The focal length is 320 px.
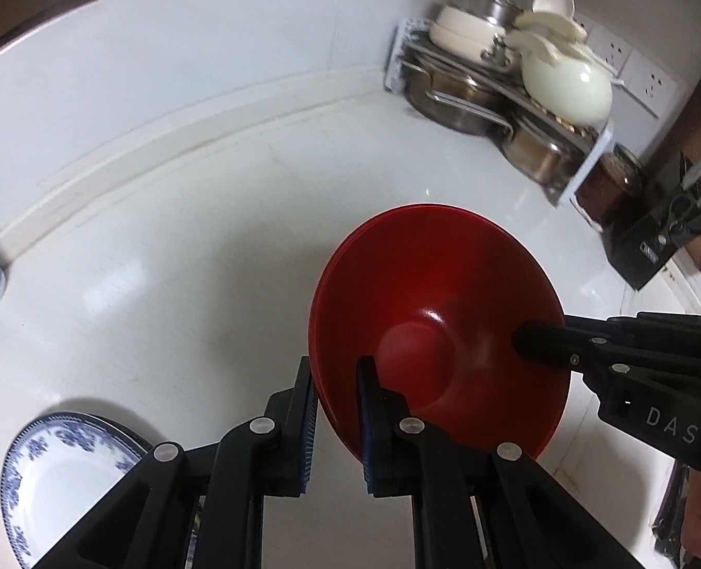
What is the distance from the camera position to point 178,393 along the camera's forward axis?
205mm

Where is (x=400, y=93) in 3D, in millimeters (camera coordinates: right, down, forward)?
(100, -366, 528)

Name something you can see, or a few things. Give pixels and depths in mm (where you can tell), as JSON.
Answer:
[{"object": "white counter", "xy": [186, 243], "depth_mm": 276}, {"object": "blue-and-white plate", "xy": [57, 475]}, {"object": "red bowl", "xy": [424, 306], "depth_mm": 156}, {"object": "metal rack", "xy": [497, 88], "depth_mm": 368}, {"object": "dark knife block", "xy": [653, 243]}]

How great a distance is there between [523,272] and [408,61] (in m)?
0.488

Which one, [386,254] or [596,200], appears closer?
[386,254]

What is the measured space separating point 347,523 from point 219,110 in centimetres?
45.6

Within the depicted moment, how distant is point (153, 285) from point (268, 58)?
0.325 meters

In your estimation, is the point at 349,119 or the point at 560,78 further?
the point at 349,119

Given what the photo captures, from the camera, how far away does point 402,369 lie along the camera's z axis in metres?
0.149

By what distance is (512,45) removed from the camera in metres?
0.313

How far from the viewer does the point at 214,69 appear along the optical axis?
0.298 metres

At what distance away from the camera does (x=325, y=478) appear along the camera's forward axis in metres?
0.192

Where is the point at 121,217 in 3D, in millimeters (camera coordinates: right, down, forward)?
(-253, -74, 280)

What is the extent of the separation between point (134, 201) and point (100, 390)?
216 mm

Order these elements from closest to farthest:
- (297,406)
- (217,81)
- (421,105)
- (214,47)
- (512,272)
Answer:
(297,406) < (512,272) < (214,47) < (217,81) < (421,105)

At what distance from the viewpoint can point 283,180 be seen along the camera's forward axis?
1.121ft

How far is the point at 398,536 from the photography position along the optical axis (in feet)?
0.568

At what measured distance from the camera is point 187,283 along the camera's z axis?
0.836ft
